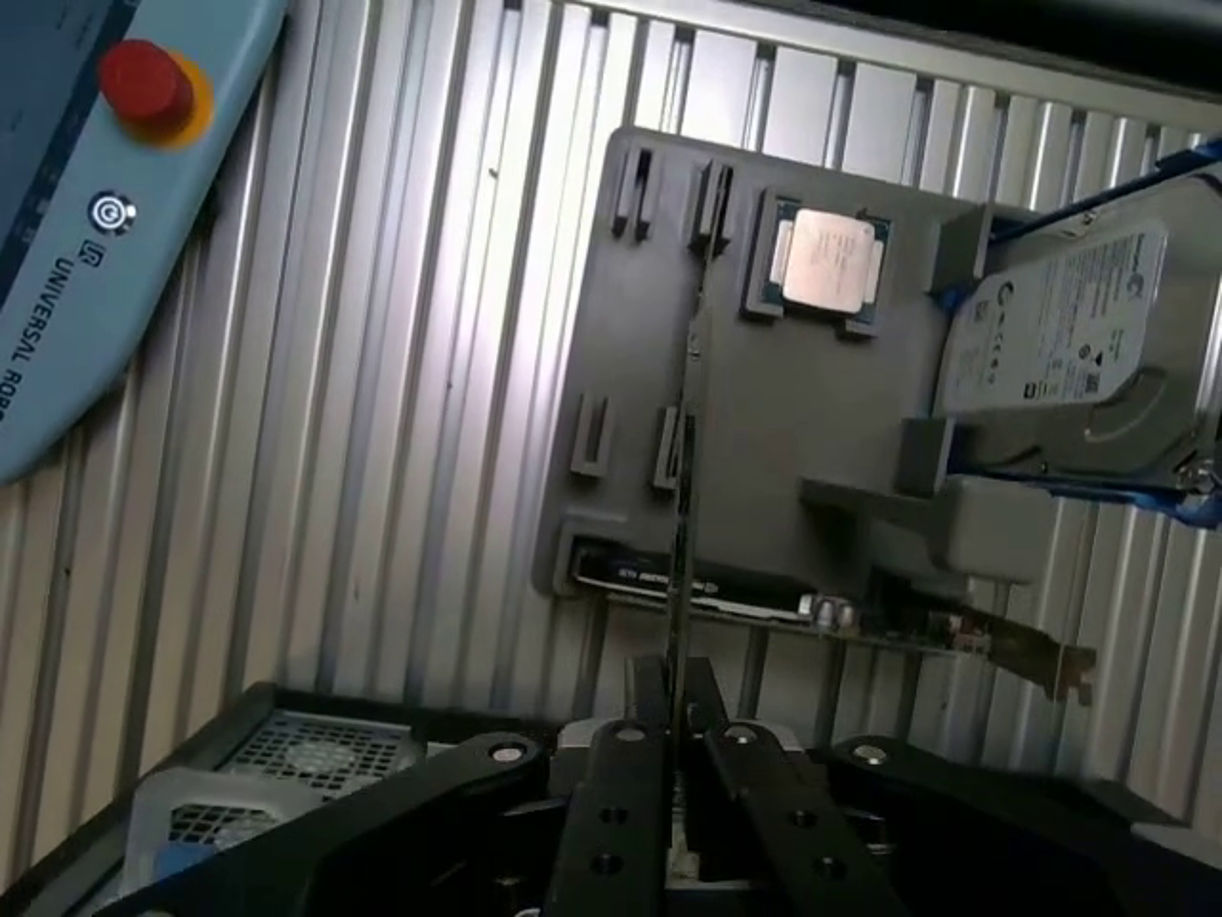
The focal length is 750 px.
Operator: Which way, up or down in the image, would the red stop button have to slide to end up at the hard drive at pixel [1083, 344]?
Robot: down
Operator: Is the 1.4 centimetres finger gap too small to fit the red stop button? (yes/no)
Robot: yes
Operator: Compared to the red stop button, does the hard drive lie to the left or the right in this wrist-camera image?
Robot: right
